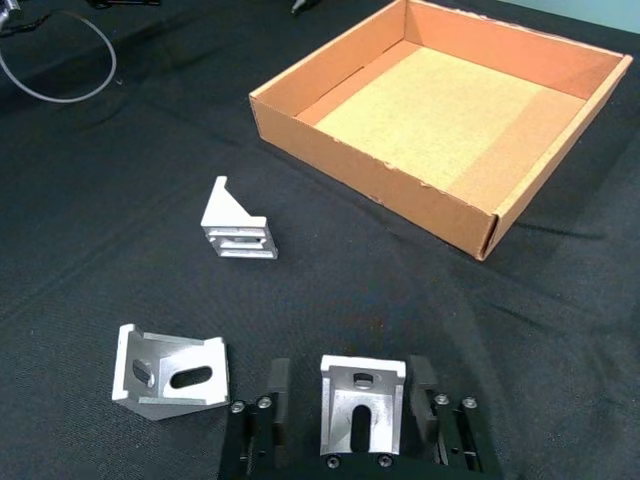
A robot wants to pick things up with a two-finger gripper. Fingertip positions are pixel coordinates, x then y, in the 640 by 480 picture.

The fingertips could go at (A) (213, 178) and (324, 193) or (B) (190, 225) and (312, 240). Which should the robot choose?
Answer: B

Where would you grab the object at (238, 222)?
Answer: [[188, 234], [310, 243]]

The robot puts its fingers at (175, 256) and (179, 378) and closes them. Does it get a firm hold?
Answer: No

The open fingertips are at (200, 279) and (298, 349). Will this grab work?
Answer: No

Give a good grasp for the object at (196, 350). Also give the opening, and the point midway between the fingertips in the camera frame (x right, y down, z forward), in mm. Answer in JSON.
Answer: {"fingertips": [[165, 315], [176, 449]], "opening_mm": 70, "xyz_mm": [-75, 68, 197]}

